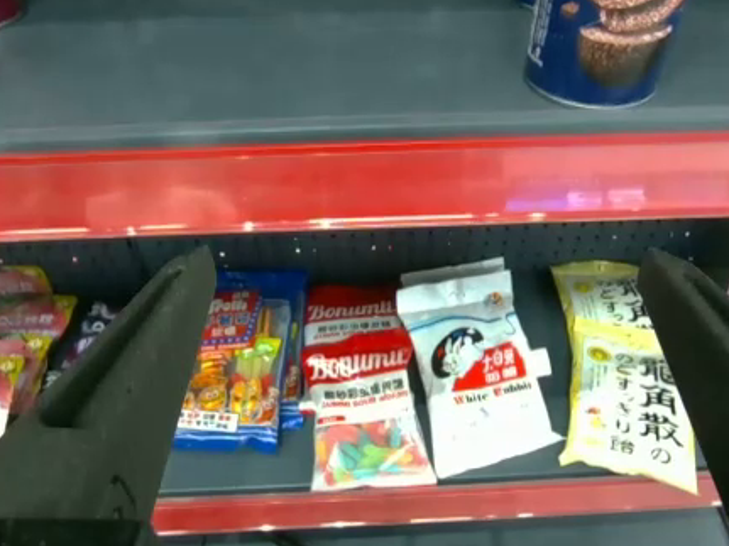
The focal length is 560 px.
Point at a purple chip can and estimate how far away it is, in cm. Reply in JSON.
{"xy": [608, 22], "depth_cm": 24.1}
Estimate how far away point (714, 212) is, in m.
0.273
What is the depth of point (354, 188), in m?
0.259
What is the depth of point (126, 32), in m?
0.343
